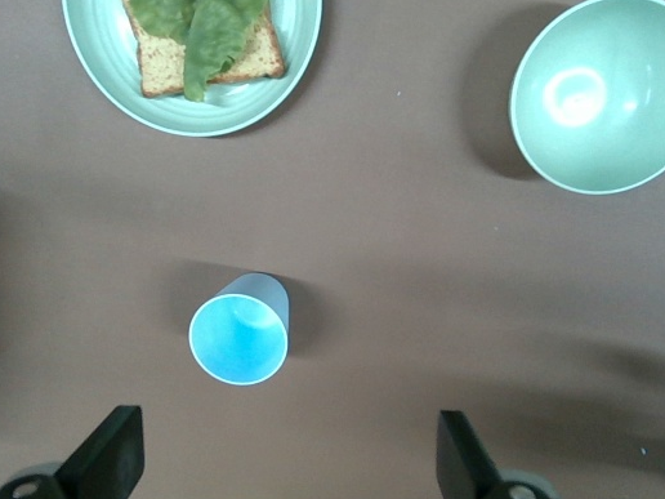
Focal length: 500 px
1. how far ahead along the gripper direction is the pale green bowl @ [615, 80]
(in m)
0.23 meters more.
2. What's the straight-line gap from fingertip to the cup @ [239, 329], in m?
Around 0.31 meters to the cup @ [239, 329].
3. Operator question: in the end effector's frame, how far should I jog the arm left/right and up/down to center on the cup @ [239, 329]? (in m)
Shift 0.07 meters left and 0.04 meters down.
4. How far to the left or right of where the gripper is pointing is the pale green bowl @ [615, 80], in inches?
About 9 inches right.
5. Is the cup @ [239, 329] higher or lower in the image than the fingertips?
In the image, the cup @ [239, 329] appears higher than the fingertips.
